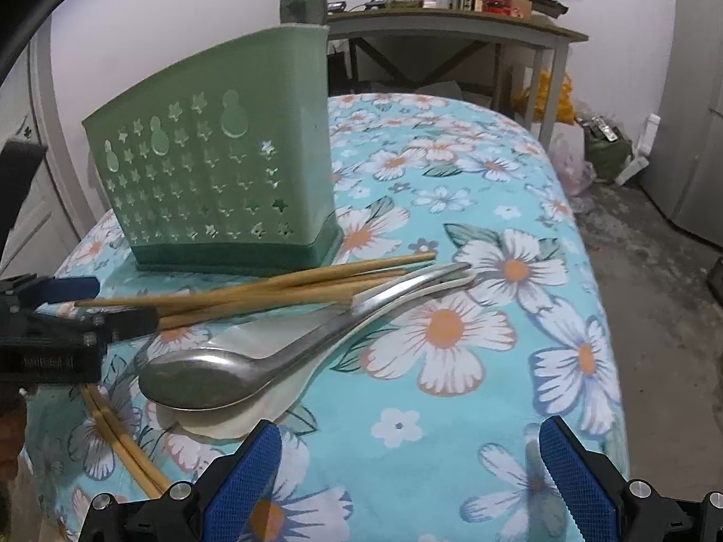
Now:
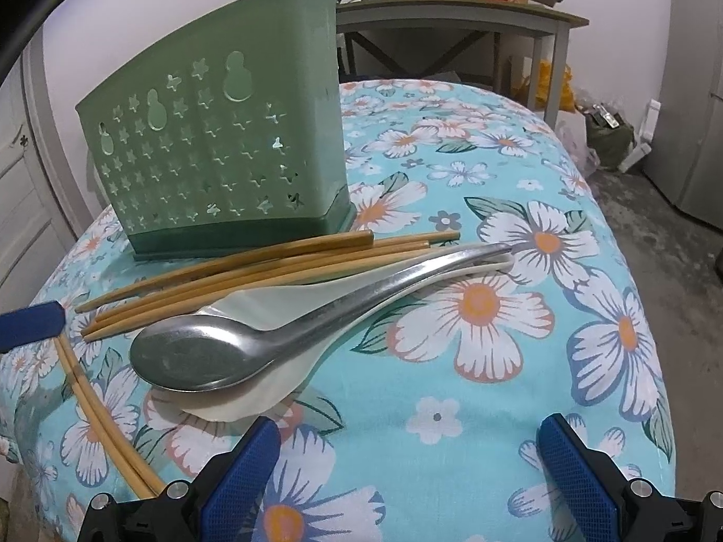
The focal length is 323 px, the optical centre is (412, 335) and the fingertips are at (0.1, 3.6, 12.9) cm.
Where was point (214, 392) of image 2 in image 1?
[214, 411]
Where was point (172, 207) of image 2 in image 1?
[173, 225]
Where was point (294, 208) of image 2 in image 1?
[284, 235]
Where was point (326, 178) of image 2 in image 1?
[314, 207]
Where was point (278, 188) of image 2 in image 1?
[270, 217]
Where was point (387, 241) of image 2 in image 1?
[369, 266]
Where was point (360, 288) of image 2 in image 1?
[341, 313]
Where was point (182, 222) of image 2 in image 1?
[183, 240]
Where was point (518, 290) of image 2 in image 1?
[484, 311]
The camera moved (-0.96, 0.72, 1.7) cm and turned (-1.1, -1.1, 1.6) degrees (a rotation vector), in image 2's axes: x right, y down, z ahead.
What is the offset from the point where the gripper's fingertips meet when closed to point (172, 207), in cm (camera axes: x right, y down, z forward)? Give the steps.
In image 1: (173, 225)
Lens distortion: too large to triangulate
Estimated depth: about 14.4 cm
Right of the camera: about -14.6 cm
Down from the camera: about -7.7 cm
From the fingertips = (right, down, depth) - fingertips = (-14.6, -7.7, 14.4) - (0.1, 3.6, 12.9) = (-14.7, -11.3, 1.5) cm
Would the fingertips close on that exact spot? no
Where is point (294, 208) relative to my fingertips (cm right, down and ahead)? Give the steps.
In image 1: (284, 235)
Lens distortion: too large to triangulate
Estimated depth: about 14.6 cm
Right of the camera: about -6.0 cm
Down from the camera: about -6.4 cm
From the fingertips = (right, down, depth) - fingertips = (-6.0, -6.4, 14.6) - (0.1, 3.6, 12.9) = (-6.1, -10.0, 1.7) cm
Would the fingertips close on that exact spot? no
